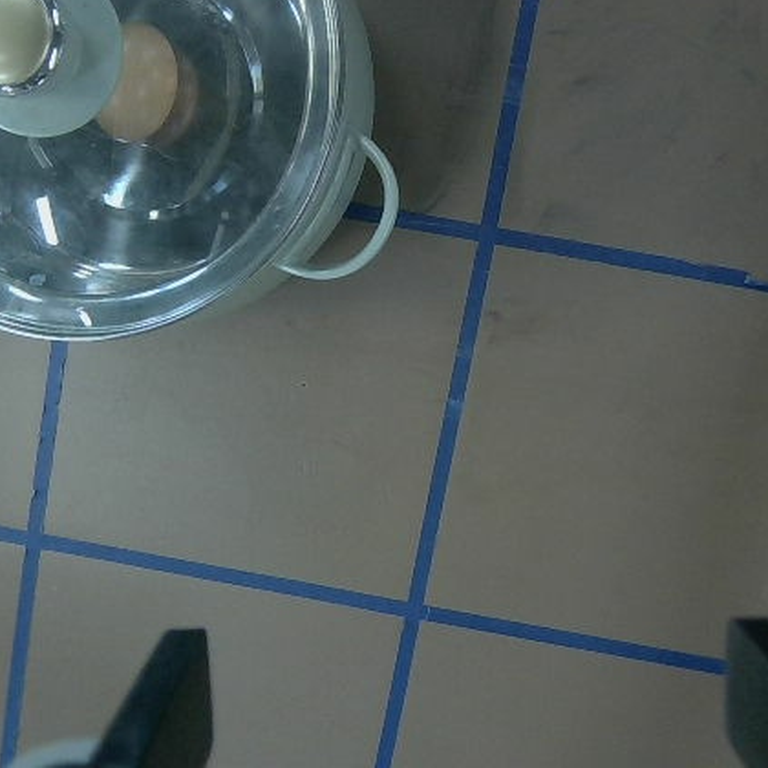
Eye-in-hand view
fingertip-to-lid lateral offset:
Left by 0.14 metres
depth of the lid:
0.32 metres
